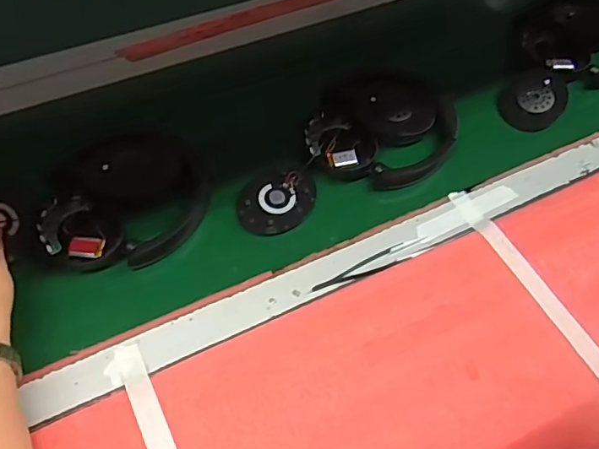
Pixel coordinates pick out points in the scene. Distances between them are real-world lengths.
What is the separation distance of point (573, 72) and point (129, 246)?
54.3cm

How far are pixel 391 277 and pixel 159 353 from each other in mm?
215

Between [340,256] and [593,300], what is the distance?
0.756 ft

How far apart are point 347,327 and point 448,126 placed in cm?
25.2

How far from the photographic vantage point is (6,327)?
0.385m

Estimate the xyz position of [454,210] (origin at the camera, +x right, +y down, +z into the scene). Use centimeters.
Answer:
(15.9, -1.4, 51.5)

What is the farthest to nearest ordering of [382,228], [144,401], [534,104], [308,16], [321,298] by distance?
[308,16] > [534,104] > [382,228] > [321,298] > [144,401]

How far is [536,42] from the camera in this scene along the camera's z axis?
62.8 cm

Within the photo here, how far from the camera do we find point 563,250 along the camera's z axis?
0.482 m

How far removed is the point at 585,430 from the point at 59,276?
0.458 metres

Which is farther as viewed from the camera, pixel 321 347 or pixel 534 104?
pixel 534 104

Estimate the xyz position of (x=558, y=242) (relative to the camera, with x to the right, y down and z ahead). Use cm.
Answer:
(24.8, 1.7, 48.5)

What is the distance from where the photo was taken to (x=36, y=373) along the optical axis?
1.356 ft

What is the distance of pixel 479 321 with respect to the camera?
44.3 cm

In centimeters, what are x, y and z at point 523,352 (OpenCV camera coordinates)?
(19.0, 10.9, 43.0)

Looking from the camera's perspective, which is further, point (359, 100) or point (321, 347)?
point (359, 100)

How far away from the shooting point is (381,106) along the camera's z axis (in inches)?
21.63

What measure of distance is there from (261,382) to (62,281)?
0.670ft

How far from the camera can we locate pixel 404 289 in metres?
0.457

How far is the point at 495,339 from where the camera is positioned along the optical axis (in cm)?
43.4

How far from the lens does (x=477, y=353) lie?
0.429 m

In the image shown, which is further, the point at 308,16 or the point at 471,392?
the point at 308,16

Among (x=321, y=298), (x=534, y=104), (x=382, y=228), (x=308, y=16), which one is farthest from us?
(x=308, y=16)
